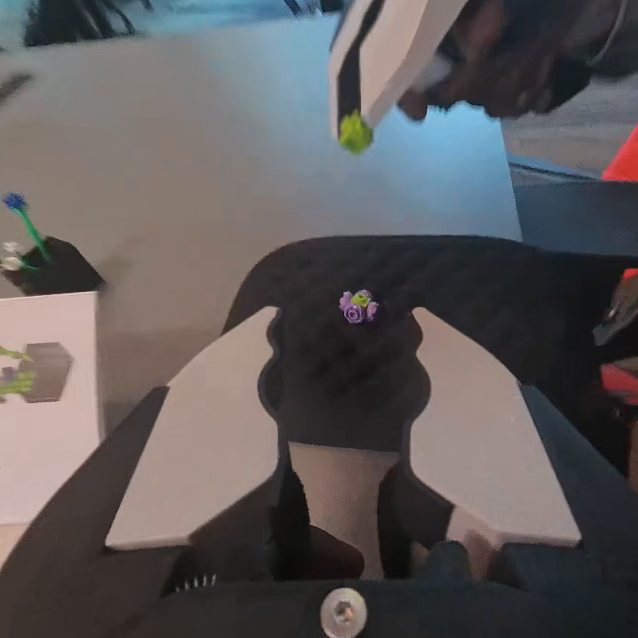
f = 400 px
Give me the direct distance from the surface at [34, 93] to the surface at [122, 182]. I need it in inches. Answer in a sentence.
Measured in 3D, the distance from the surface at [34, 93] to the surface at [122, 182] is 11.7 in.
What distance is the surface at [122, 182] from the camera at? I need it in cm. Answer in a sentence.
The depth of the surface at [122, 182] is 36.2 cm.
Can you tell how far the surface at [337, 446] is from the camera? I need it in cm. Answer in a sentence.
The surface at [337, 446] appears at a camera distance of 17.5 cm.
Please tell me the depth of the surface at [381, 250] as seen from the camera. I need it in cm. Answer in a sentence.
In this image, the depth of the surface at [381, 250] is roughly 22.5 cm.
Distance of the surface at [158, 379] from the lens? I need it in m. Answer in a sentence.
The z-distance from the camera to the surface at [158, 379] is 0.221 m.
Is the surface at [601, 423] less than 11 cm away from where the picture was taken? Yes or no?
No
